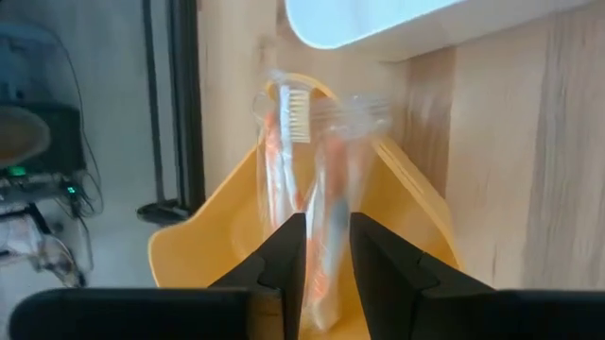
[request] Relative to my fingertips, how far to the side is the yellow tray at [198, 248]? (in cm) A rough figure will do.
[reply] Should be 10 cm left.
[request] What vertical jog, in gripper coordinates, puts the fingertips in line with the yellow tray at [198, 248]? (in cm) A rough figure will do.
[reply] Go 9 cm down.
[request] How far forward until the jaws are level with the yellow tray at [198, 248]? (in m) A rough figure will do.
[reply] 0.12 m ahead.
